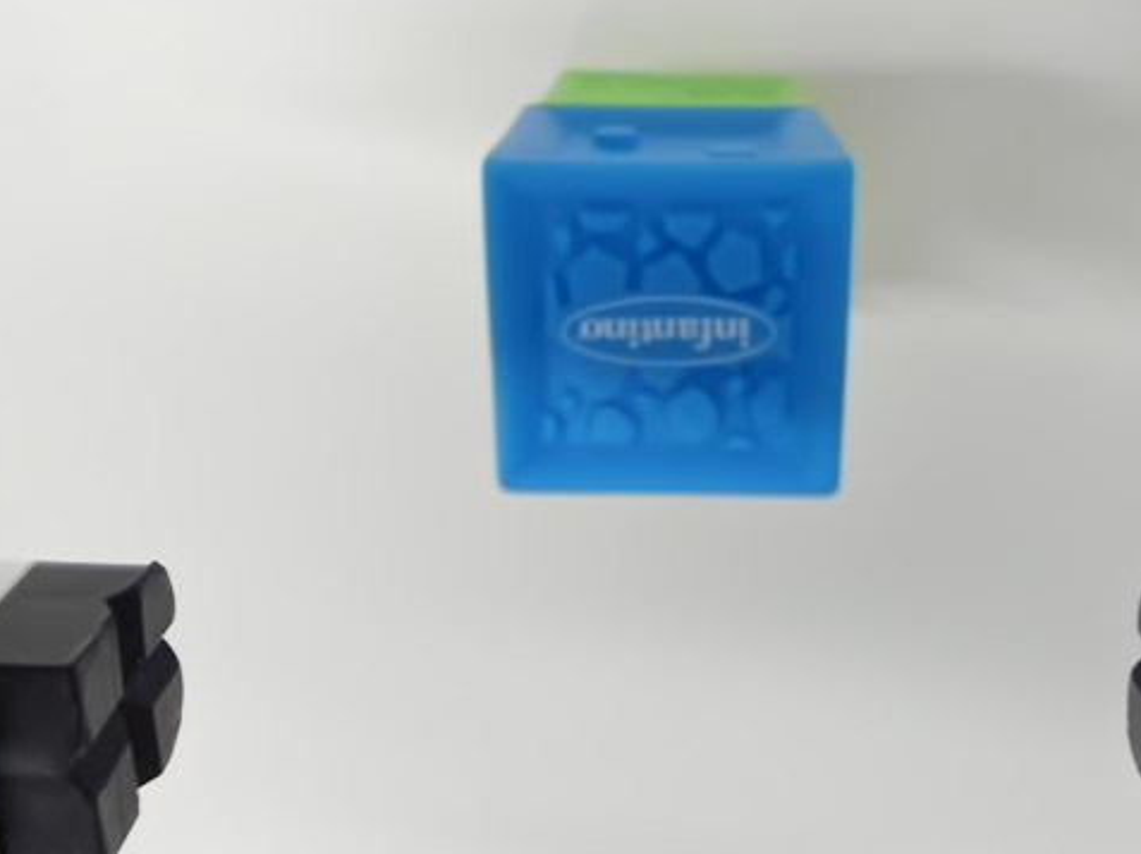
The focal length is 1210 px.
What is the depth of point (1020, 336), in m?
0.291
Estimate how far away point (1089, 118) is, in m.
0.276
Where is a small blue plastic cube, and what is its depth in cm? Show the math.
Position in the image: (666, 242)
Opposite edges: (491, 299), (847, 299)
Span in the image = 847 − 491 = 356 px
True span ≈ 5.2 cm
Depth = focal length × true span ÷ span in the image = 1210 × 5.2 ÷ 356 = 17.7 cm
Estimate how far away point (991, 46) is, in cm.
27.1
